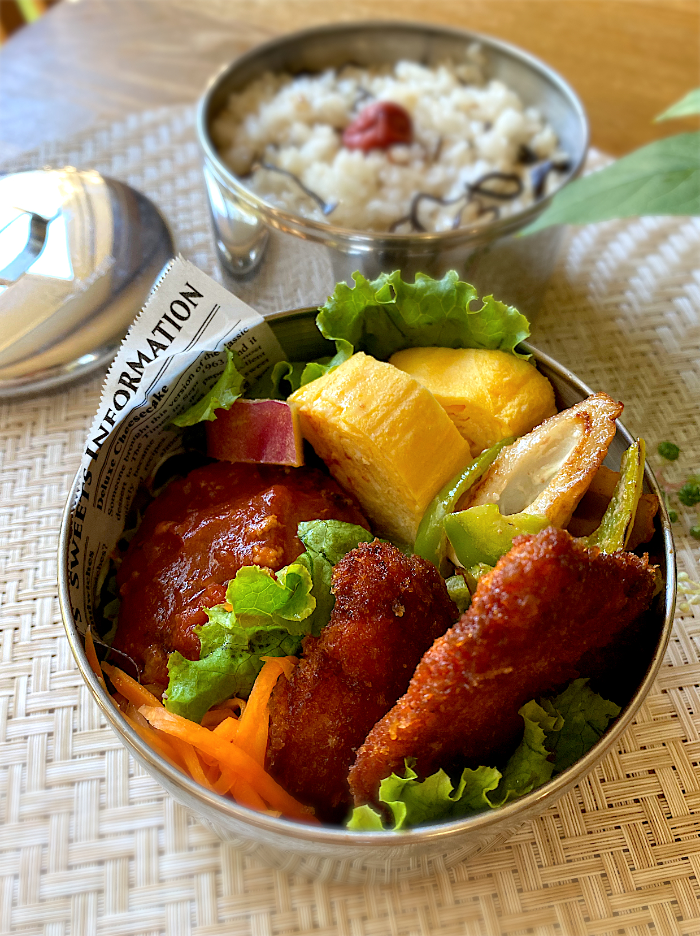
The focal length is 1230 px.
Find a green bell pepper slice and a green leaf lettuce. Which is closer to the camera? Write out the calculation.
Green bell pepper slice: at (447, 503), depth ≈ 30.4 cm
Green leaf lettuce: at (491, 784), depth ≈ 26.2 cm
Comparison: 26.2 < 30.4
Closer: green leaf lettuce
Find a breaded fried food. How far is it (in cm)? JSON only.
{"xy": [505, 656], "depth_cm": 25.1}
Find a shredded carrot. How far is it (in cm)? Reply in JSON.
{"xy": [227, 760], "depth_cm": 27.5}
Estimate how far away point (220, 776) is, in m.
0.278
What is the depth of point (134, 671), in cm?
30.1
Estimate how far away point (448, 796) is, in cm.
26.1
